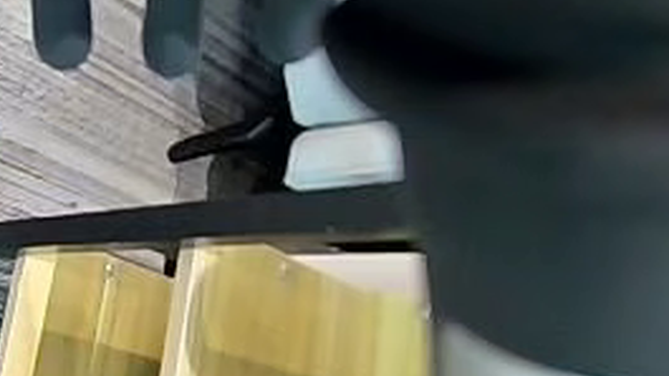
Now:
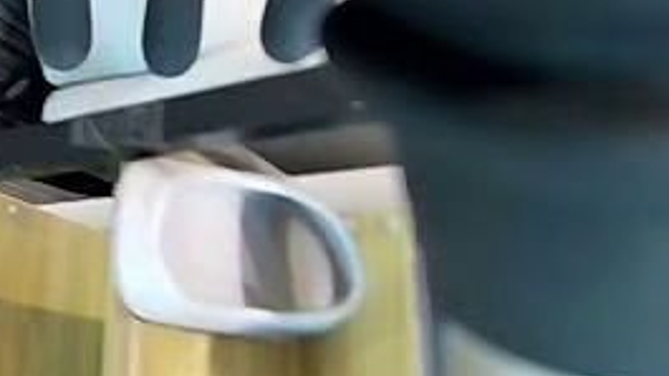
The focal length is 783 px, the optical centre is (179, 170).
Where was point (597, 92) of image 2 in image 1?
on the gripper
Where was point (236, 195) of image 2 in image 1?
hidden
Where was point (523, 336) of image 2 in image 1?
on the gripper
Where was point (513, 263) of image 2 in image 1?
on the gripper
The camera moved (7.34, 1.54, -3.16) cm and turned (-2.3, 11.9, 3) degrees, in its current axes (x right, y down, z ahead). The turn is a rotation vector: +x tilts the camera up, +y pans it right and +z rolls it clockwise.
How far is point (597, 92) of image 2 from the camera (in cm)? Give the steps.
Match in image 1: it moves with the camera, so can't triangulate
Estimated depth ≈ 5.6 cm
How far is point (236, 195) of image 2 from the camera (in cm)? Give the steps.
Match in image 1: hidden, so can't triangulate
Estimated depth ≈ 47.3 cm
